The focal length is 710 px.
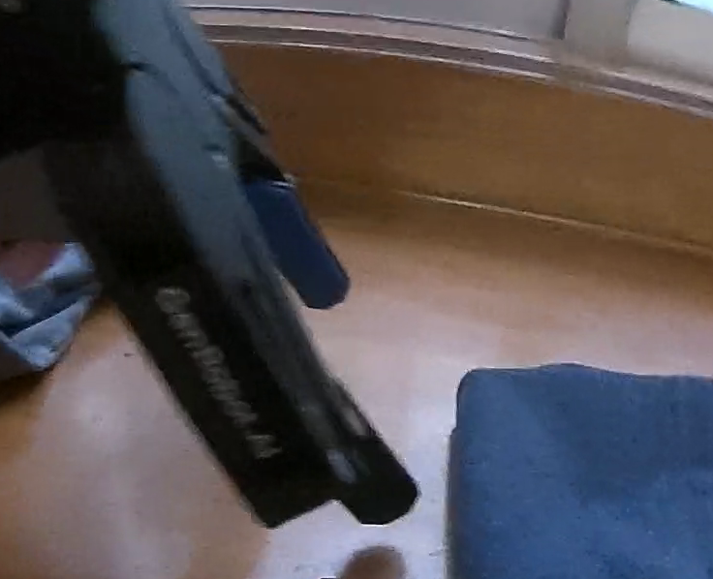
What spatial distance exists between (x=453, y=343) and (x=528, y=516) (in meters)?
0.142

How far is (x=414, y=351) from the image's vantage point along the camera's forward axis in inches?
11.92

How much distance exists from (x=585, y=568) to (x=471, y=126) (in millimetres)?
319

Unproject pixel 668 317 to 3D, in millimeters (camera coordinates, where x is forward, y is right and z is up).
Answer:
(345, 163, -11)

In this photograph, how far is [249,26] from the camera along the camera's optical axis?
431mm

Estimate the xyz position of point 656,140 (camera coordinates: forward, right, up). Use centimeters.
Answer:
(40.0, 17.8, 9.7)

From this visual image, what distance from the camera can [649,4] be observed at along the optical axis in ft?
1.478

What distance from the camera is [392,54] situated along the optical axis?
1.361 feet

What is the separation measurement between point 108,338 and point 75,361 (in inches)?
0.84

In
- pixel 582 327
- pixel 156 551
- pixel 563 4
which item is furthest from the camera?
pixel 563 4

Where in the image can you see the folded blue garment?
(694, 521)

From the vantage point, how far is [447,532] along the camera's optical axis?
0.207 meters

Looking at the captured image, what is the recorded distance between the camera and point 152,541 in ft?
0.680

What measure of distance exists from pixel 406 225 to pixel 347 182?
6.2 centimetres

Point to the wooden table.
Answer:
(112, 521)

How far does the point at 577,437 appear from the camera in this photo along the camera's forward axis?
0.647ft

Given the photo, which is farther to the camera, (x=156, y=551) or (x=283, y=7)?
(x=283, y=7)

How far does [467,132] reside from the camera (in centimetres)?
42.8
